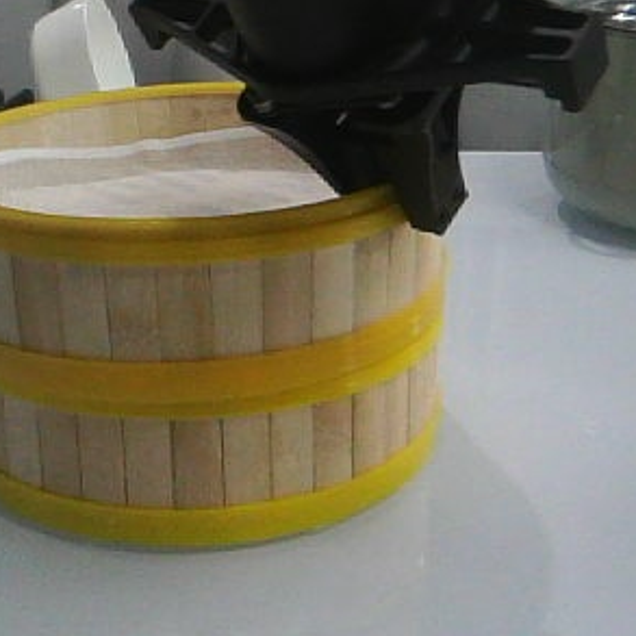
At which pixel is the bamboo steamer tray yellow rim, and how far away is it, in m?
(170, 242), 0.351 m
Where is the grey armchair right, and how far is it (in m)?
(495, 118), 1.082 m
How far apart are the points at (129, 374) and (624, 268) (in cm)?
42.4
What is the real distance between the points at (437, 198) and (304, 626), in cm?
15.4
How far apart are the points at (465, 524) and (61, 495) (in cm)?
15.7
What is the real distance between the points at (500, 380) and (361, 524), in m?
0.152
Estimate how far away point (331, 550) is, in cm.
40.6
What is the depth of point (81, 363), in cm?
37.4
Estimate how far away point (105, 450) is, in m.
0.389
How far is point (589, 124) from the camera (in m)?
0.703
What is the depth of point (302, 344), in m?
0.375
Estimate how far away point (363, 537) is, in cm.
41.5
